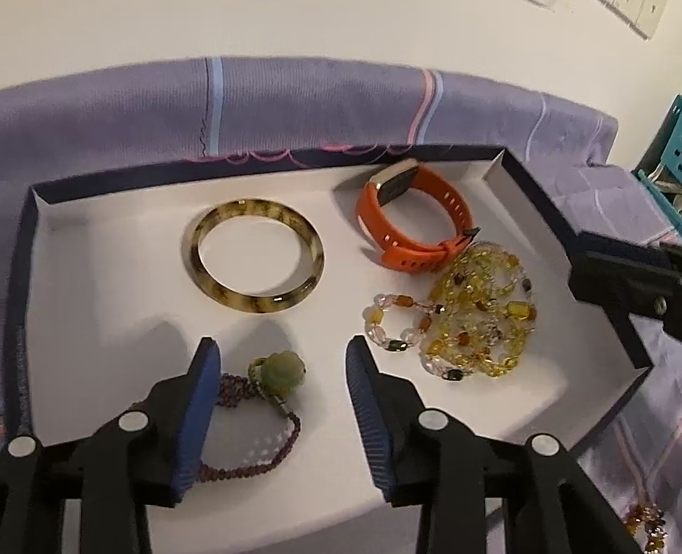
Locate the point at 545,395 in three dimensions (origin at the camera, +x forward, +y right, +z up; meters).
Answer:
(0.179, 0.110, -0.063)

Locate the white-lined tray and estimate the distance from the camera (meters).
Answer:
(102, 322), 0.135 meters

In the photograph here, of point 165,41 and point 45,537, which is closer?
point 45,537

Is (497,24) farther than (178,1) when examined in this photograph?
Yes

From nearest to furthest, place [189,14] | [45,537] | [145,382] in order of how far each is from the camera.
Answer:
[45,537] → [145,382] → [189,14]

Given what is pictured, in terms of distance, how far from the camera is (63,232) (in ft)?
0.48

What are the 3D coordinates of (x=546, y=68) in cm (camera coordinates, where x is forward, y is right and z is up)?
(33.2, 23.3, 21.5)

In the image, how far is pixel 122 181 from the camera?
0.15 meters

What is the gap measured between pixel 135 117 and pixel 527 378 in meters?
0.27

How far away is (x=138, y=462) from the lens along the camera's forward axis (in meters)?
0.07

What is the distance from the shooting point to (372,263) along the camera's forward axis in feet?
0.64

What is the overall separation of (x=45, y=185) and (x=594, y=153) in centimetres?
63.4

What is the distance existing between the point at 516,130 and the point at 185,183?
334 mm

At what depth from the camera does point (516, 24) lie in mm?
273

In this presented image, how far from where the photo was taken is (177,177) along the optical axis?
16.7 cm

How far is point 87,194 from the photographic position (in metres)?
0.15

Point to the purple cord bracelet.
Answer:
[272,448]

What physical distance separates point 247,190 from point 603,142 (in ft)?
1.79

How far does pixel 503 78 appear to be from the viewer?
322 millimetres

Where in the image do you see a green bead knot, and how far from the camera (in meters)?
[282,372], 0.138 meters
